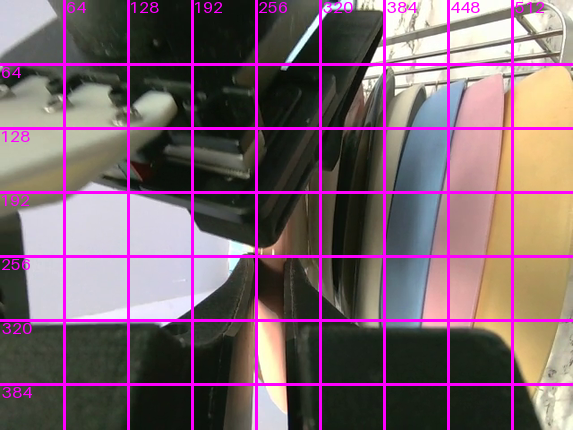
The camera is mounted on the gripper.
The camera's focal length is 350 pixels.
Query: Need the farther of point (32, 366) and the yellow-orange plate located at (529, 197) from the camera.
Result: It would be the yellow-orange plate located at (529, 197).
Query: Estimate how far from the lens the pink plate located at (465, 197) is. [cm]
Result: Estimated at 15.3 centimetres.
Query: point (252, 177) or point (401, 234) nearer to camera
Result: Point (252, 177) is closer to the camera.
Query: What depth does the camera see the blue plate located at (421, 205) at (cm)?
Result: Roughly 17.0 centimetres.
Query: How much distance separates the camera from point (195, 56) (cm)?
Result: I'd estimate 7.5 centimetres.
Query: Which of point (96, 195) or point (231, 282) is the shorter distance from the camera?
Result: Pretty sure it's point (231, 282).
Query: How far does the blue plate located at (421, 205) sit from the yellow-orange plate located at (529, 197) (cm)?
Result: About 4.5 centimetres, straight-line.
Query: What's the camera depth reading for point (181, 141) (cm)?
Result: About 7.4 centimetres from the camera.
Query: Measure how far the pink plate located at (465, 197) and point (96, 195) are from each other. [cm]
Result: Roughly 64.6 centimetres in a straight line.
